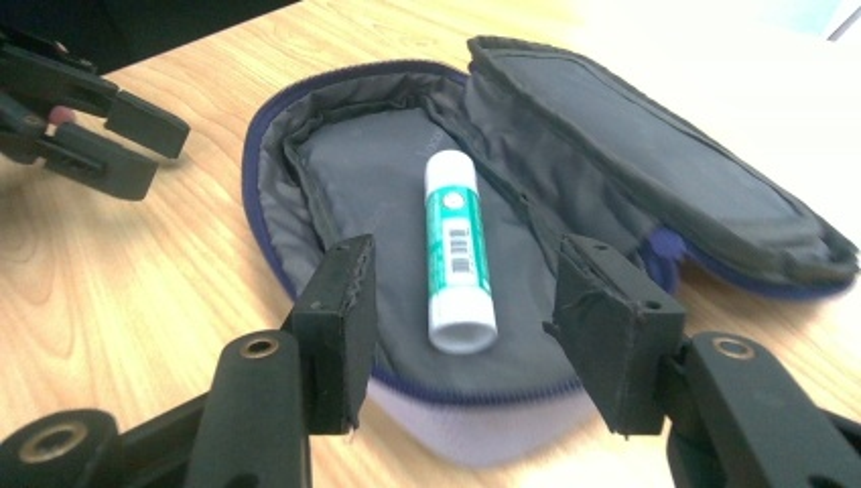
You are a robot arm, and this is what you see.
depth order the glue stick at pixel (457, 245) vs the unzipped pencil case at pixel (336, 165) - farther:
The unzipped pencil case
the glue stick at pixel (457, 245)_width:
23 millimetres
